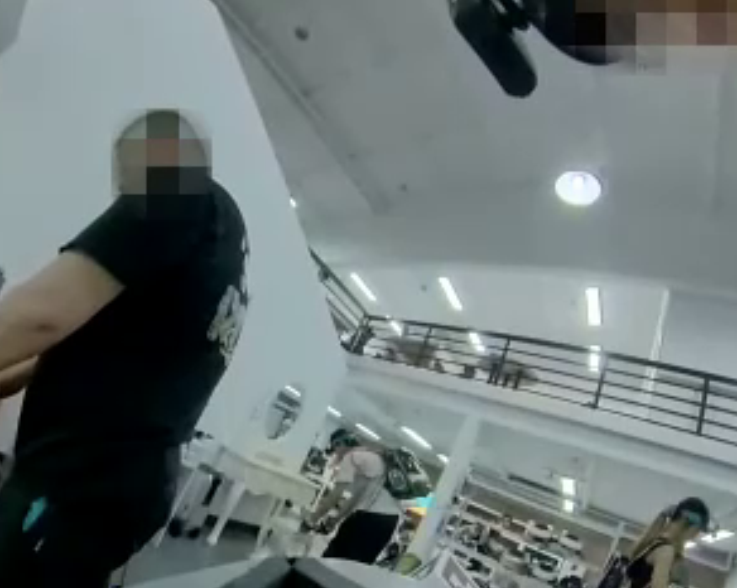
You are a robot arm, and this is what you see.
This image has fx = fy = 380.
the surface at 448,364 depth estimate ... 6.1m
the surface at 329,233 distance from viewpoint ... 8.0m
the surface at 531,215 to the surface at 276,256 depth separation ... 2.9m
